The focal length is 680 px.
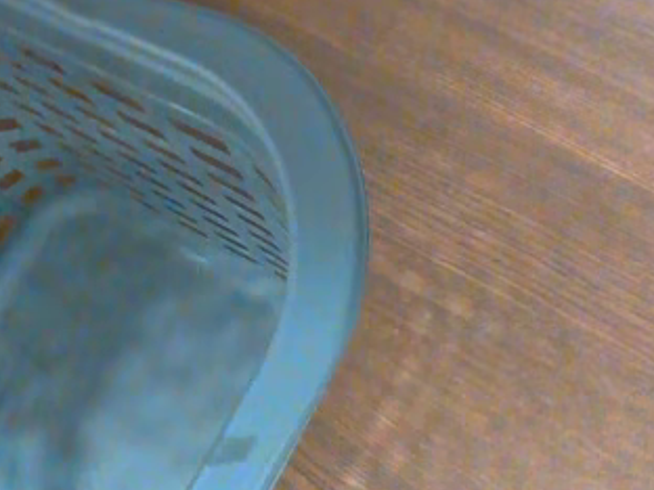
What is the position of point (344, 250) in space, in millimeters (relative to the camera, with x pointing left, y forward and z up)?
(-4, 157, -1)

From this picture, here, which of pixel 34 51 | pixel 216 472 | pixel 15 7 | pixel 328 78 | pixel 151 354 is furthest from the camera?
pixel 328 78

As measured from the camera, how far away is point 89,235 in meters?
0.48

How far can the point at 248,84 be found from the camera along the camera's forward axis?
175mm

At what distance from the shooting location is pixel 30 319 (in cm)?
47.1

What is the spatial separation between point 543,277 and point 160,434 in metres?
0.26

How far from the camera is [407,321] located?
0.44 metres

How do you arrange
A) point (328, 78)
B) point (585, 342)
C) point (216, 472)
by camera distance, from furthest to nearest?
point (328, 78) → point (585, 342) → point (216, 472)

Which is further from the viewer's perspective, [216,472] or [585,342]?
[585,342]

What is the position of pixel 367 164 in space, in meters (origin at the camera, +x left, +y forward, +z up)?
(-0.028, 0.472, 0.056)

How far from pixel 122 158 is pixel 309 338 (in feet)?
0.75

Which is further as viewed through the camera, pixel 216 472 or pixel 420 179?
pixel 420 179

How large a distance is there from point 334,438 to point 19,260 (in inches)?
9.93

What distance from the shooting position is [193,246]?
1.506 feet

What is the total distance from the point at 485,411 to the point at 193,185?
0.23 m

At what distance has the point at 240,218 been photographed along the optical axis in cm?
33.8

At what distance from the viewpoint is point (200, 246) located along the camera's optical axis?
0.46 metres

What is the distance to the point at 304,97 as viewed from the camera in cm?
17.0

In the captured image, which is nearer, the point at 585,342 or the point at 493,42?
the point at 585,342

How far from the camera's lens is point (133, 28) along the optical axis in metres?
0.19

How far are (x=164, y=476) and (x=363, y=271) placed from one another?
32.0cm

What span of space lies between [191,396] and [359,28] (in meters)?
0.29

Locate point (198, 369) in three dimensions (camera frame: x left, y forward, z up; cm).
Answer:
(8.3, 44.1, -8.0)
